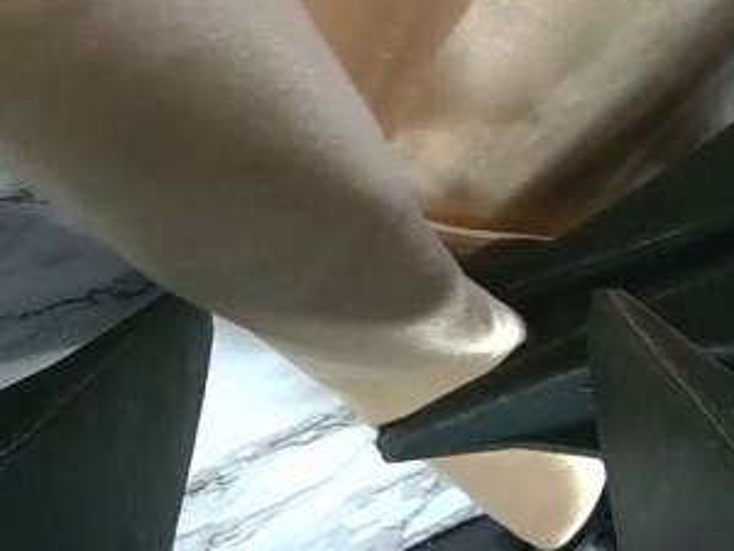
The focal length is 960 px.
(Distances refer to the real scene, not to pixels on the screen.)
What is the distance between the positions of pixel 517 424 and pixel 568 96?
0.200 ft

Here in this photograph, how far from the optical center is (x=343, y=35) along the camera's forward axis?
12.7 centimetres

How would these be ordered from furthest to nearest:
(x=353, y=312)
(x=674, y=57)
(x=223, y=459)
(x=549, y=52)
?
(x=223, y=459)
(x=674, y=57)
(x=549, y=52)
(x=353, y=312)

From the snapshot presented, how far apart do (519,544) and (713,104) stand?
0.31m

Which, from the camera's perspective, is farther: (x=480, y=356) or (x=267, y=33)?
(x=480, y=356)

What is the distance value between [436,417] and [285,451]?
59 mm

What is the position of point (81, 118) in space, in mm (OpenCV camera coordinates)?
(-26, -14, 88)

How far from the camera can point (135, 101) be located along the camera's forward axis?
90mm

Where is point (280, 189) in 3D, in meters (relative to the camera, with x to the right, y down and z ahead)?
(-0.010, -0.010, 0.110)

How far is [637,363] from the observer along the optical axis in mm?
113

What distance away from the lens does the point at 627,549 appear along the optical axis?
119 mm

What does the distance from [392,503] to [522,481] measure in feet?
0.30

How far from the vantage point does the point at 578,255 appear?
17.2cm

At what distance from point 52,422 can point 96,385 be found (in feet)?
0.04

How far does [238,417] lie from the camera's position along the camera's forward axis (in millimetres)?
197

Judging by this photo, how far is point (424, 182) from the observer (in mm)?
167

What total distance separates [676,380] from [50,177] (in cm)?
6.7

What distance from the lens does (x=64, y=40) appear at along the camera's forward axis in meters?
0.08

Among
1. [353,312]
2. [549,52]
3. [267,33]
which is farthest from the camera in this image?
[549,52]

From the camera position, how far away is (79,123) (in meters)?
0.09

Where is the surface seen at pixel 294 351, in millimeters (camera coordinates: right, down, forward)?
(-11, 11, 149)

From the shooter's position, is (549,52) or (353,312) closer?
(353,312)
